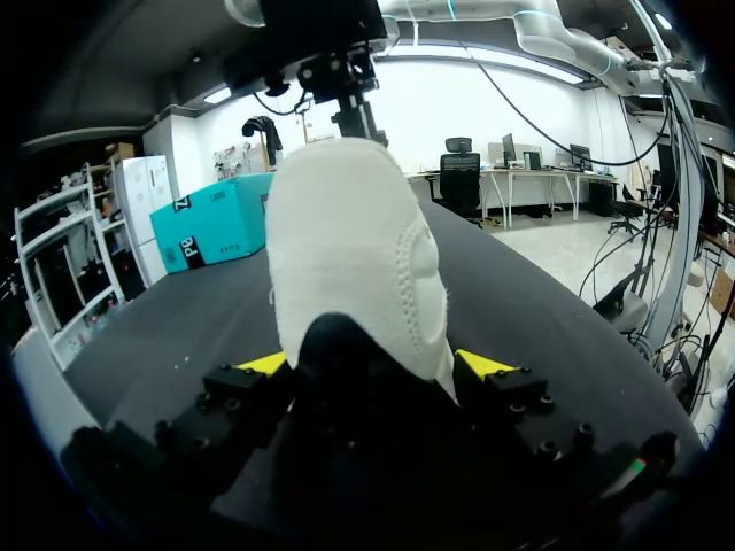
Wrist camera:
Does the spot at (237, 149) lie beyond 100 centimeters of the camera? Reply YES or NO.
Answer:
YES.
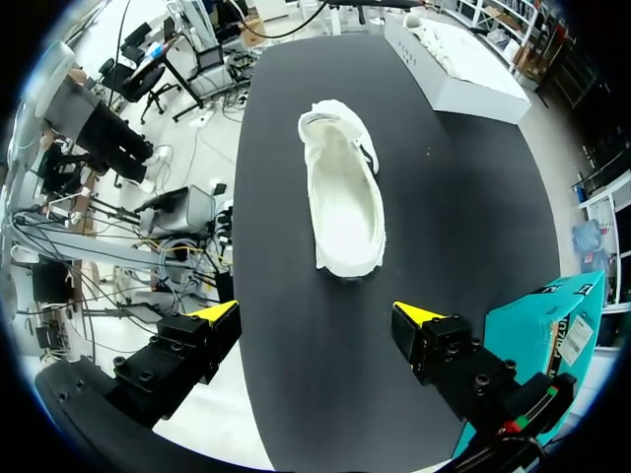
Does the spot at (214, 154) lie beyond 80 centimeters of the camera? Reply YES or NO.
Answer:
YES.
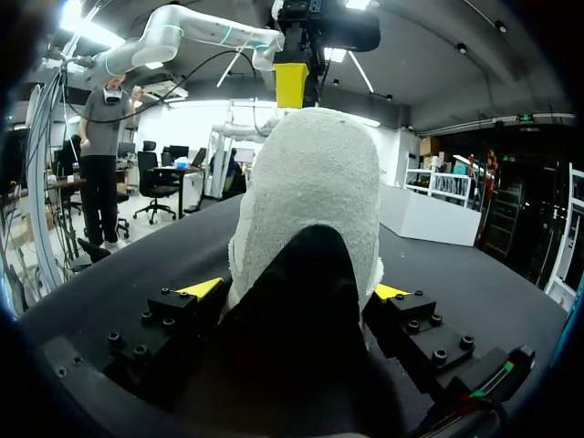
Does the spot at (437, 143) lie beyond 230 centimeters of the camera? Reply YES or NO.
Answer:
YES.
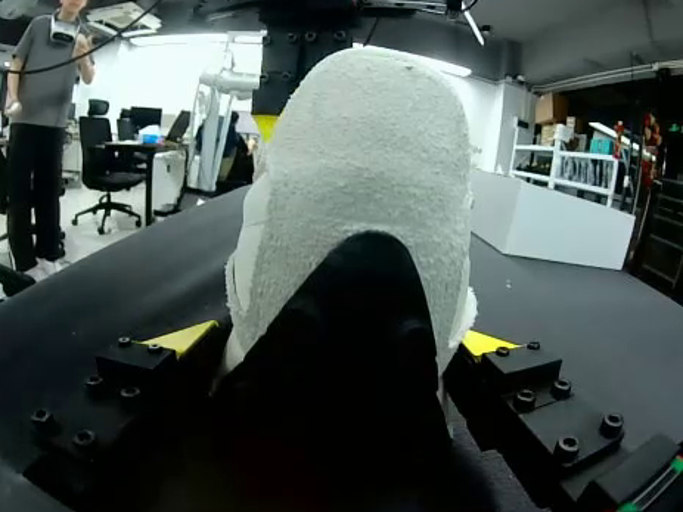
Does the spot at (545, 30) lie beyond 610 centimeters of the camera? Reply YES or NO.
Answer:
NO.
